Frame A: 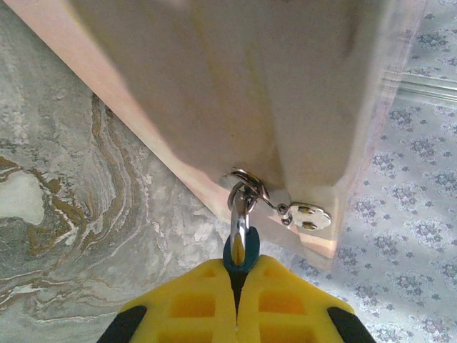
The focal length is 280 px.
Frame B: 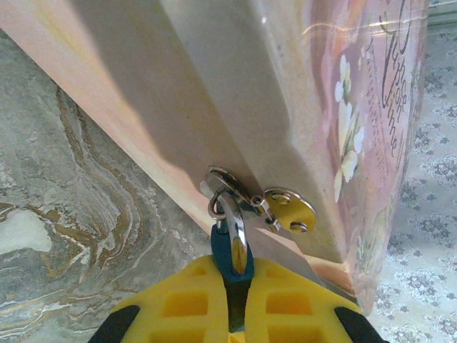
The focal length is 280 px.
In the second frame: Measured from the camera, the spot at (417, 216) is 52.7 centimetres away.
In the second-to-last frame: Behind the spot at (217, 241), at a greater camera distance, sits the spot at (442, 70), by 31.8 centimetres.
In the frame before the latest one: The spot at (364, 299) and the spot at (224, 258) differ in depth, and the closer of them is the spot at (224, 258).
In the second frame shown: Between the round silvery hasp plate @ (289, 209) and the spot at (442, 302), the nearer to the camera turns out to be the round silvery hasp plate @ (289, 209).
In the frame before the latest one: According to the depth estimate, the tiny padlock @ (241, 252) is 8.2 centimetres from the camera.
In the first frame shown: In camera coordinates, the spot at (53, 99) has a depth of 8.8 centimetres.
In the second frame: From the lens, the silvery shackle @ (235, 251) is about 7.7 centimetres away.
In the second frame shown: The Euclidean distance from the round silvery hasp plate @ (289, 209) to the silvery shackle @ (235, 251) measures 2.0 centimetres.
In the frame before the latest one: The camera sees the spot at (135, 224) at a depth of 14.2 centimetres.
